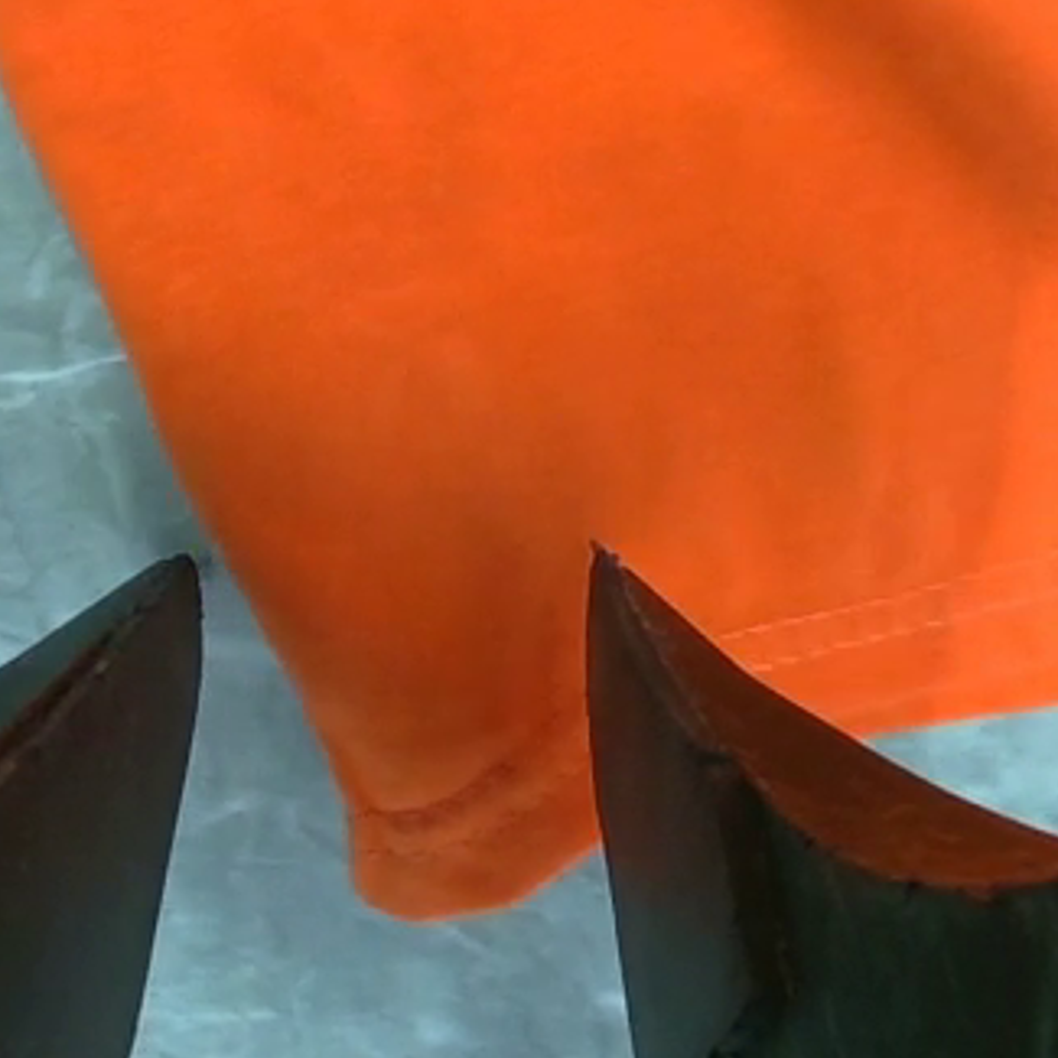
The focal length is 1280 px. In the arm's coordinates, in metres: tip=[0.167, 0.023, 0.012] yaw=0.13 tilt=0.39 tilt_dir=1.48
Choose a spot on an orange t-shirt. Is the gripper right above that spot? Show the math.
Orange t-shirt: at (815, 138)
Where the gripper would land: (384, 568)
Offset right in the image ≈ 0.047 m
Offset up in the image ≈ 0.050 m
Image right, in the arm's axes = (cos(yaw), sin(yaw)) = (cos(0.13), sin(0.13)) = (0.992, 0.130)
Image up, in the arm's axes = (-sin(yaw), cos(yaw)) = (-0.130, 0.992)
Move = offset right · image right + offset up · image up = 0.047 · (0.992, 0.130) + 0.050 · (-0.130, 0.992) = (0.040, 0.056) m
New position = tip + move = (0.167, 0.023) + (0.040, 0.056) = (0.207, 0.079) m
Distance to move = √(0.040² + 0.056²) = 0.069 m
Lined up (within 0.02 m)? 0.069 ≥ 0.02, so no
